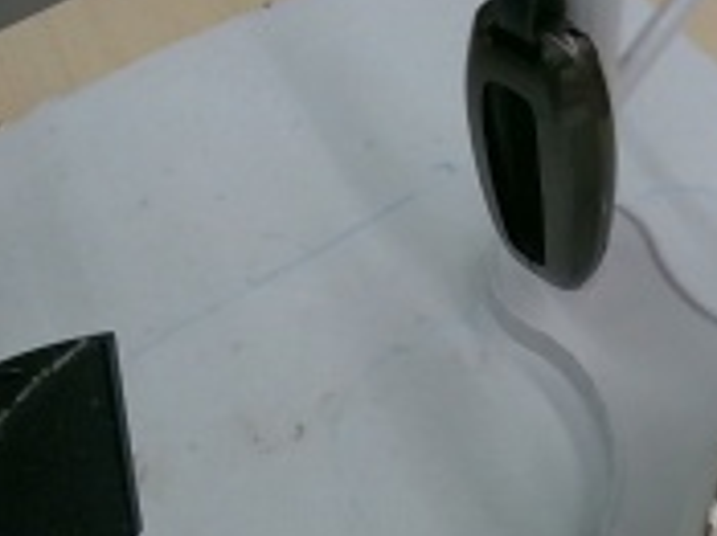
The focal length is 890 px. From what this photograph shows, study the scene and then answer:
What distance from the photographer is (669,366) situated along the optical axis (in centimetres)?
26.5

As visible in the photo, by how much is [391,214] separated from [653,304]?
10.5 centimetres

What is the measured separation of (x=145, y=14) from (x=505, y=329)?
25.6 centimetres

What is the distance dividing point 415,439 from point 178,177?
0.150 meters

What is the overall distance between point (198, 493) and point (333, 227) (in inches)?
4.28

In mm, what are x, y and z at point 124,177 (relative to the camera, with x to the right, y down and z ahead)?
(-91, -35, 370)

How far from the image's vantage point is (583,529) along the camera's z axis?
25.7cm

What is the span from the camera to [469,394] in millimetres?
289

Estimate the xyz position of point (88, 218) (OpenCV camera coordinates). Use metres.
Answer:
(-0.103, -0.018, 0.362)

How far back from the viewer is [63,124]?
1.291 feet

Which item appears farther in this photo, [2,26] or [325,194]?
[2,26]

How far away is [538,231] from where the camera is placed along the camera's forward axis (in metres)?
0.237

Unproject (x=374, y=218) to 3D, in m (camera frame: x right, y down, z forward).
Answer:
(0.007, -0.018, 0.336)

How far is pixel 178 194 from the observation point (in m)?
0.360

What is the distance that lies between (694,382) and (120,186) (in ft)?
0.763

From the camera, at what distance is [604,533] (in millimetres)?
244

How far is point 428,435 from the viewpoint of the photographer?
0.933 feet

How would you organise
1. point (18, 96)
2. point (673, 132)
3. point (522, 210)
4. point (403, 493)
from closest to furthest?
1. point (522, 210)
2. point (403, 493)
3. point (673, 132)
4. point (18, 96)

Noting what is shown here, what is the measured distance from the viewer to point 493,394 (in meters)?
0.288

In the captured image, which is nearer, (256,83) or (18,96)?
(256,83)

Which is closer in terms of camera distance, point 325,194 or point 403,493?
point 403,493

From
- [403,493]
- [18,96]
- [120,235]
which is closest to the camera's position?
[403,493]

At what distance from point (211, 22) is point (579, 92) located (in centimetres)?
27.5
